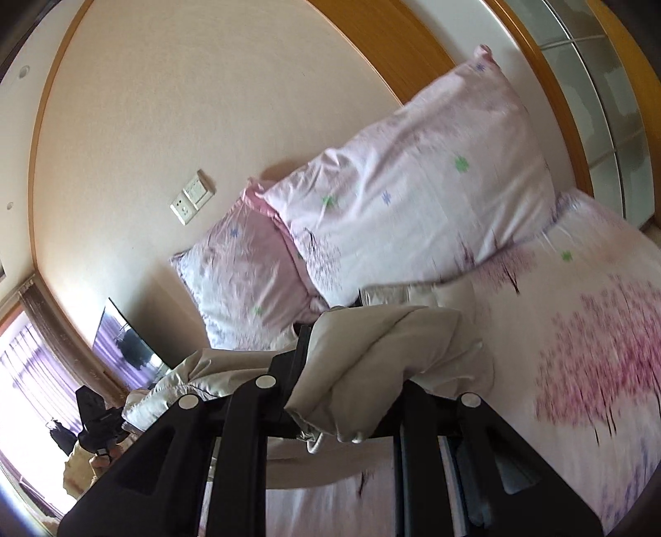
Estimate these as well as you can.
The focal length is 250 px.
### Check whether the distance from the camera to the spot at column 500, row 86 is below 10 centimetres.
no

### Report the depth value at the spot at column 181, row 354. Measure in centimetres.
Around 111.2 centimetres.

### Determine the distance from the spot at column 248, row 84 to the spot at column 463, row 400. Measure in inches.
I get 26.4 inches.

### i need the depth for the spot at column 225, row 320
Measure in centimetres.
About 67.2 centimetres from the camera.

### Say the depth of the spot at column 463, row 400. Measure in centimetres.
Roughly 6.4 centimetres from the viewpoint.

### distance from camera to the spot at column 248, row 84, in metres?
Its depth is about 0.467 metres.

